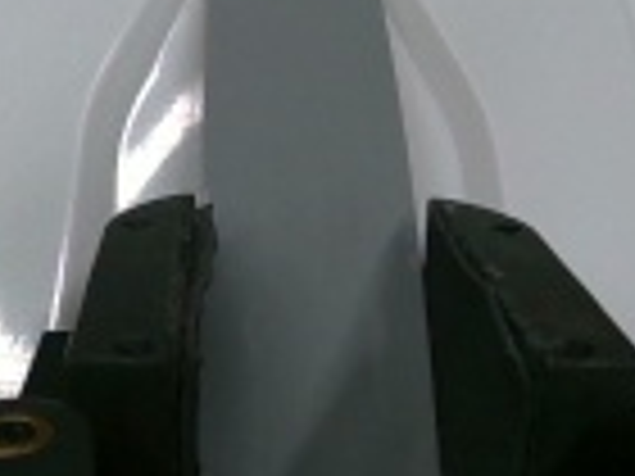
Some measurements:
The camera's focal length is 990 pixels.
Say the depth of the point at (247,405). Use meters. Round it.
Around 0.10 m.

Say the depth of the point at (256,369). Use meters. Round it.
Around 0.10 m.

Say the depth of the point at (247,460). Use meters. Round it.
Around 0.10 m.

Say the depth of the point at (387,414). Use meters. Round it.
Around 0.10 m.

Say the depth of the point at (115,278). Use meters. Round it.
Around 0.09 m.

